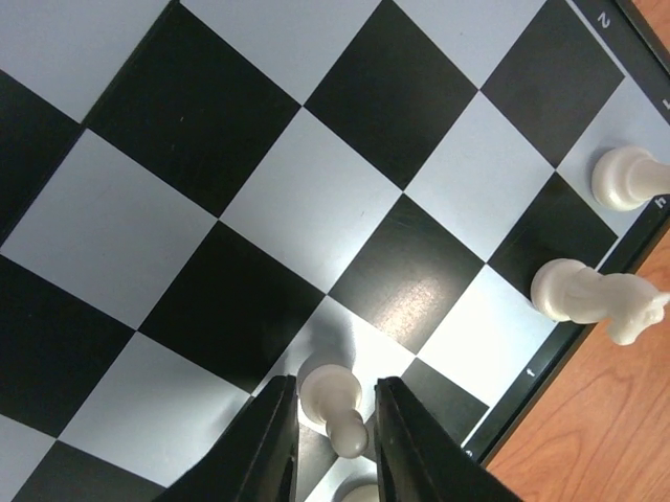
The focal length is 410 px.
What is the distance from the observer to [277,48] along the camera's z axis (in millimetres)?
88

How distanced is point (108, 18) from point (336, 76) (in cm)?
4.7

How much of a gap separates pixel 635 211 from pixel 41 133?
0.502 ft

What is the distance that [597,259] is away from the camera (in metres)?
0.120

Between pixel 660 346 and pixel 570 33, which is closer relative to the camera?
pixel 570 33

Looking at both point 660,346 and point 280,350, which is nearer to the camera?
point 280,350

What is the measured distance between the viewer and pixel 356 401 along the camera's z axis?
9.7cm

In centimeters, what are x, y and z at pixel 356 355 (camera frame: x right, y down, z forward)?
(0.6, 2.7, 10.7)

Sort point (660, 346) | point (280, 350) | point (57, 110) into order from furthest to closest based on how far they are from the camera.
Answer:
point (660, 346) > point (280, 350) > point (57, 110)

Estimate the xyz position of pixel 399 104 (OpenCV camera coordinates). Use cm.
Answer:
(1.6, -3.5, 9.6)

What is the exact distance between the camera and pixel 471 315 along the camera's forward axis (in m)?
0.113

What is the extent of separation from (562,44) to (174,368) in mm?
126

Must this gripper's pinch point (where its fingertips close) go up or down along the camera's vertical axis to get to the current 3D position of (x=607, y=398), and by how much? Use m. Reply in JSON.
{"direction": "down", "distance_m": 0.022}

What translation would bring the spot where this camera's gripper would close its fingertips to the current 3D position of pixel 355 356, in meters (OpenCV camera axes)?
(0.005, -0.008, 0.012)

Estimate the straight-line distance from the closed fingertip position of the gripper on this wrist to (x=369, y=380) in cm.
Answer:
1.7

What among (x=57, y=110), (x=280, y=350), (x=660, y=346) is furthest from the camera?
(x=660, y=346)

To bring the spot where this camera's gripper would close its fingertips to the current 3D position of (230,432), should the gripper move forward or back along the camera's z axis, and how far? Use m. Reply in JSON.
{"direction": "back", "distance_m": 0.028}

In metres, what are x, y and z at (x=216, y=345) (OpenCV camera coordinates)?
(-0.028, 0.022, 0.098)

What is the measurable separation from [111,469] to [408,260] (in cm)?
8.9

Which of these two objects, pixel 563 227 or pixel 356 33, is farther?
pixel 563 227

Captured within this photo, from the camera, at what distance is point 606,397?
0.510 ft

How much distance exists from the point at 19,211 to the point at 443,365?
10.8 centimetres

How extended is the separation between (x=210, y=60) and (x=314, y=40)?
2.3 cm

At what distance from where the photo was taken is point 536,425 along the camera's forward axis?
15.0 cm

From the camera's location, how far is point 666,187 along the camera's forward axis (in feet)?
0.327

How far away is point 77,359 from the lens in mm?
91

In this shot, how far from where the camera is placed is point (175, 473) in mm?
102
